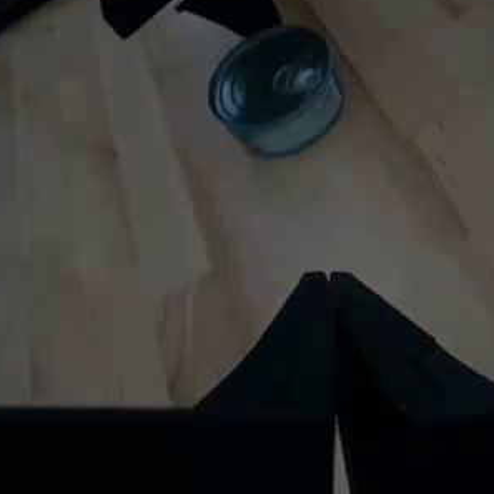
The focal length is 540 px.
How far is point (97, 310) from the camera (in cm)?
35.0
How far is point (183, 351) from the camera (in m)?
0.311
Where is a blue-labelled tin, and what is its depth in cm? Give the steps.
Pixel: (275, 83)
Edge pixels: (231, 133), (328, 47)
Span in the image = √((328 - 231)² + (133 - 47)²) = 130 px
Actual span ≈ 8.2 cm
Depth = focal length · actual span / span in the image = 540 · 8.2 / 130 = 34.1 cm
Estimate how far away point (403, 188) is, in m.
0.309
